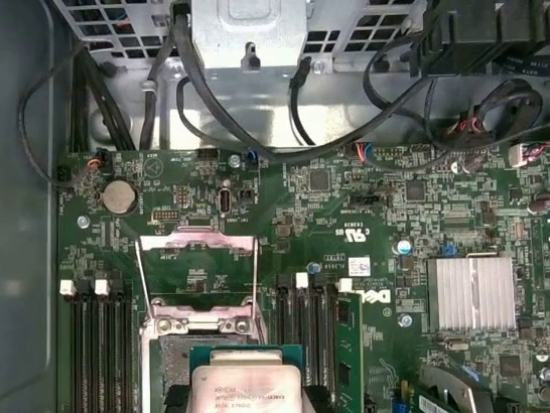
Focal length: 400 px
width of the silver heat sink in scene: 4.5 cm
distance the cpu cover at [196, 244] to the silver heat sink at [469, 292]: 16.0 cm
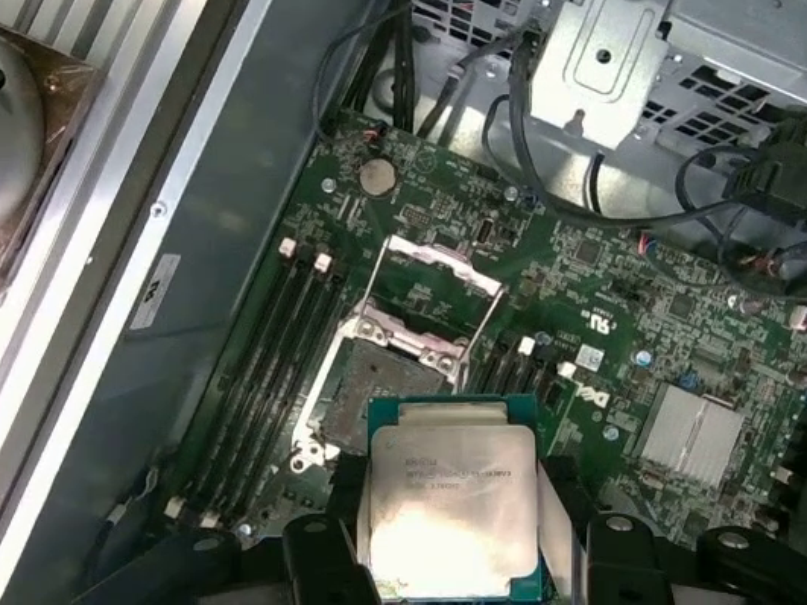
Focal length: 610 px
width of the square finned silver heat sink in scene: 4.6 cm
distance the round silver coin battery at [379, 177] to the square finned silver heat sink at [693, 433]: 21.5 cm
